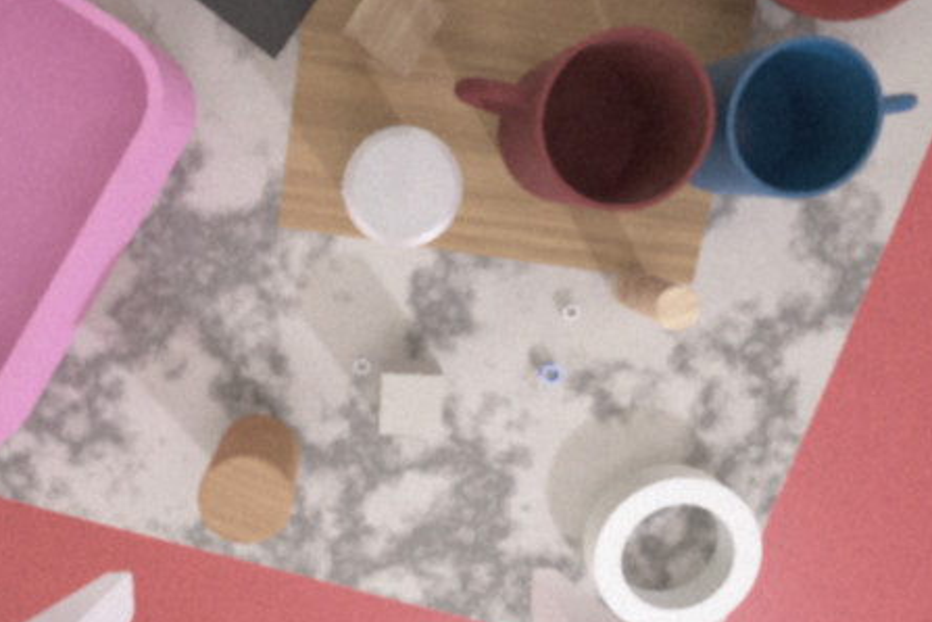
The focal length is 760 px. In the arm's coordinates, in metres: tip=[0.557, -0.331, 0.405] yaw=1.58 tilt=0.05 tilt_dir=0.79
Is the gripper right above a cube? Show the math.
Cube: pixel (409, 397)
Going straight down, the gripper lands at: (340, 308)
Gap right in the image ≈ 0.041 m
Gap up in the image ≈ -0.047 m
Image right, in the arm's axes = (cos(yaw), sin(yaw)) = (cos(1.58), sin(1.58)) = (-0.009, 1.000)
Image up, in the arm's axes = (-sin(yaw), cos(yaw)) = (-1.000, -0.009)
Move = gap right × image right + gap up × image up = 0.041 × (-0.009, 1.000) + (-0.047) × (-1.000, -0.009) = (0.047, 0.041) m
Target = tip + move = (0.557, -0.331) + (0.047, 0.041) = (0.604, -0.290) m
Length of the move = √(0.047² + 0.041²) = 0.062 m
Lined up (within 0.02 m)? 0.062 ≥ 0.02, so no
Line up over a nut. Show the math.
Nut: pixel (557, 374)
Going straight down, the gripper lands at: (340, 308)
Gap right in the image ≈ 0.139 m
Gap up in the image ≈ -0.043 m
Image right, in the arm's axes = (cos(yaw), sin(yaw)) = (cos(1.58), sin(1.58)) = (-0.009, 1.000)
Image up, in the arm's axes = (-sin(yaw), cos(yaw)) = (-1.000, -0.009)
Move = gap right × image right + gap up × image up = 0.139 × (-0.009, 1.000) + (-0.043) × (-1.000, -0.009) = (0.042, 0.139) m
Target = tip + move = (0.557, -0.331) + (0.042, 0.139) = (0.599, -0.192) m
Length of the move = √(0.042² + 0.139²) = 0.145 m
Lined up to begin with (within 0.02 m)? 0.145 ≥ 0.02, so no
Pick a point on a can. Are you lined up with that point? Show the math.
Can: pixel (403, 186)
Going straight down, the gripper lands at: (340, 308)
Gap right in the image ≈ 0.030 m
Gap up in the image ≈ 0.079 m
Image right, in the arm's axes = (cos(yaw), sin(yaw)) = (cos(1.58), sin(1.58)) = (-0.009, 1.000)
Image up, in the arm's axes = (-sin(yaw), cos(yaw)) = (-1.000, -0.009)
Move = gap right × image right + gap up × image up = 0.030 × (-0.009, 1.000) + 0.079 × (-1.000, -0.009) = (-0.079, 0.029) m
Target = tip + move = (0.557, -0.331) + (-0.079, 0.029) = (0.478, -0.302) m
Length of the move = √((-0.079)² + 0.029²) = 0.084 m
Lined up (within 0.02 m)? 0.084 ≥ 0.02, so no
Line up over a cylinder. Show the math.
Cylinder: pixel (251, 481)
Going straight down, the gripper lands at: (340, 308)
Gap right in the image ≈ -0.051 m
Gap up in the image ≈ -0.083 m
Image right, in the arm's axes = (cos(yaw), sin(yaw)) = (cos(1.58), sin(1.58)) = (-0.009, 1.000)
Image up, in the arm's axes = (-sin(yaw), cos(yaw)) = (-1.000, -0.009)
Move = gap right × image right + gap up × image up = -0.051 × (-0.009, 1.000) + (-0.083) × (-1.000, -0.009) = (0.083, -0.050) m
Target = tip + move = (0.557, -0.331) + (0.083, -0.050) = (0.640, -0.381) m
Length of the move = √(0.083² + (-0.050)²) = 0.097 m
Lined up to begin with (within 0.02 m)? 0.097 ≥ 0.02, so no
